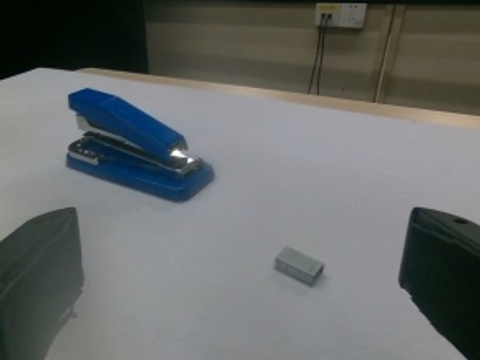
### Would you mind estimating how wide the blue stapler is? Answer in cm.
5.7

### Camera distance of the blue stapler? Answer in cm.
29.0

